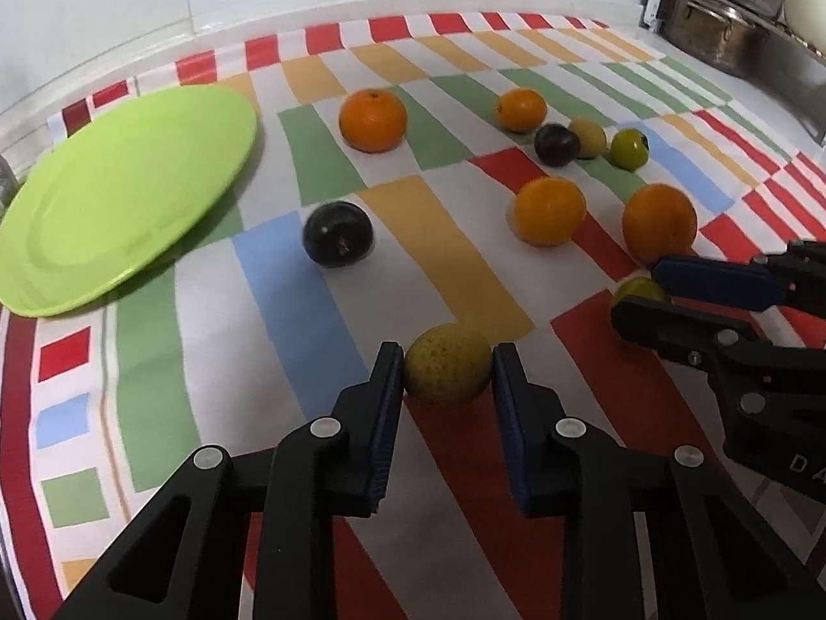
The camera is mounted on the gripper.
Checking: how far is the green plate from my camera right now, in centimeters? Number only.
19.1
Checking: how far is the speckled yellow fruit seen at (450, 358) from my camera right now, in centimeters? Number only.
11.0
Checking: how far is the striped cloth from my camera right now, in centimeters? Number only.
14.1
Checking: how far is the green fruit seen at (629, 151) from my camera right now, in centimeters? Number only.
23.1
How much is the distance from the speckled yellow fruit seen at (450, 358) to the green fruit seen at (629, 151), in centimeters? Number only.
19.3
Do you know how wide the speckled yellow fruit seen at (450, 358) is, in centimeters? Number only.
2.5
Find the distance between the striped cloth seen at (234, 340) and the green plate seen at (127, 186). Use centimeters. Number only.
15.2
